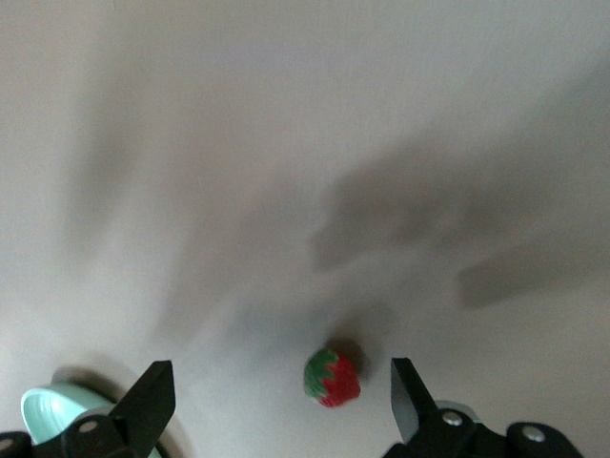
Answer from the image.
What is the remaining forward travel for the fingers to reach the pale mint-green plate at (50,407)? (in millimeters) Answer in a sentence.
Only counting the approach direction, the pale mint-green plate at (50,407) is forward of the fingertip plane by 200 mm.

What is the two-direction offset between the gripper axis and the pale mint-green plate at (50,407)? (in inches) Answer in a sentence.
The alignment correction needed for the pale mint-green plate at (50,407) in the tool frame is 10.0 in left and 5.8 in down.

